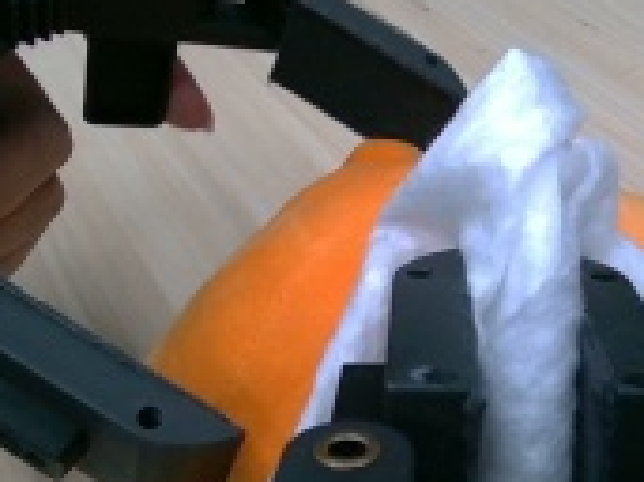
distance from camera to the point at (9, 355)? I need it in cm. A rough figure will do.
Roughly 11 cm.
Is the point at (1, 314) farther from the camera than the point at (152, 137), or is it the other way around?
The point at (152, 137).
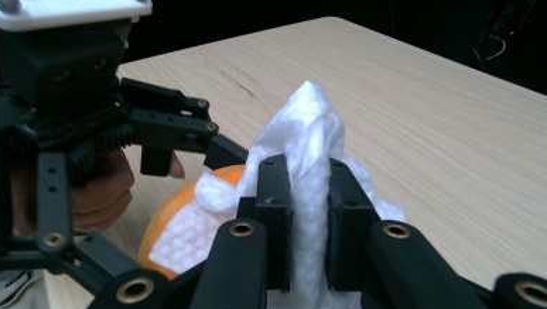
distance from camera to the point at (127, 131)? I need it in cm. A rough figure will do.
Roughly 17 cm.
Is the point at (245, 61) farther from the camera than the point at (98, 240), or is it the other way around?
The point at (245, 61).
